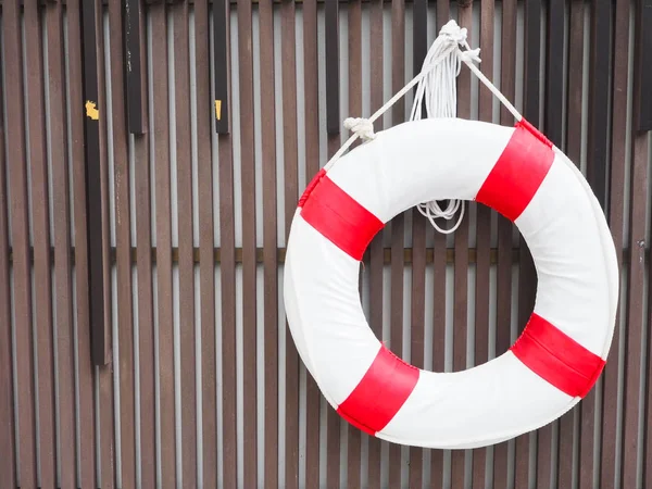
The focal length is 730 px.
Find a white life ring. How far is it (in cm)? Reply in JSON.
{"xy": [546, 233], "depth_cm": 155.6}
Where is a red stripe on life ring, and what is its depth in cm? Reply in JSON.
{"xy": [517, 173], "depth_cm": 154.4}
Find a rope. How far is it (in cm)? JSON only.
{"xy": [433, 103], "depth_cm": 163.9}
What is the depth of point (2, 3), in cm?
174.2
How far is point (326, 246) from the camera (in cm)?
156.8
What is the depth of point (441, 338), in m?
1.710
